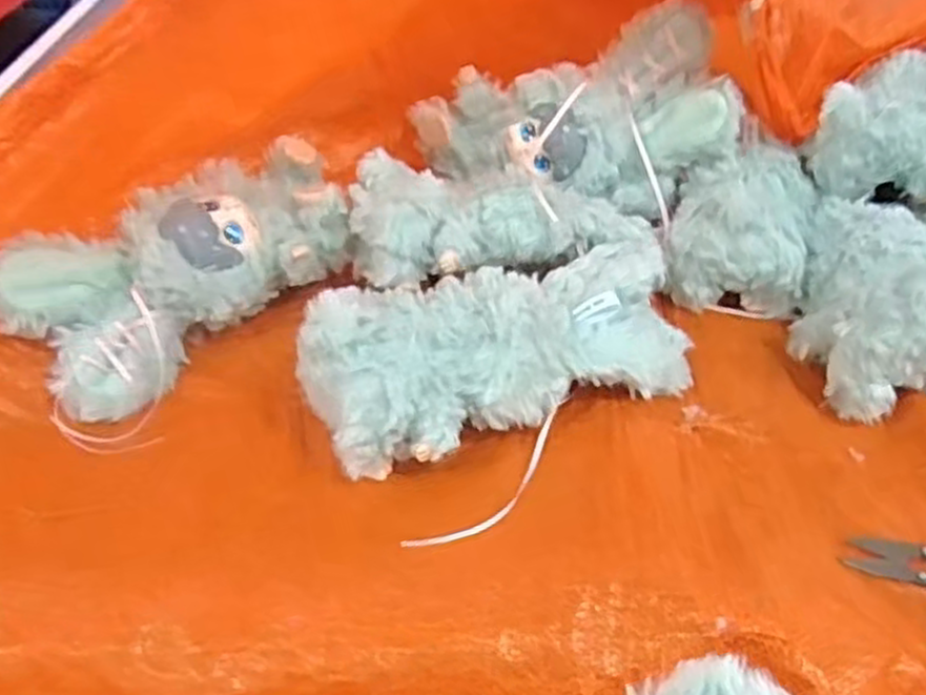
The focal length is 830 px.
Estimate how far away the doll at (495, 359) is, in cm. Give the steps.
Edges: (297, 379), (664, 270)
True size ≈ 21.3 cm
Apparent size = √((664 − 297)² + (379 − 270)²) = 383 px
Depth = focal length × true size / apparent size = 830 × 21.3 / 383 = 46.2 cm
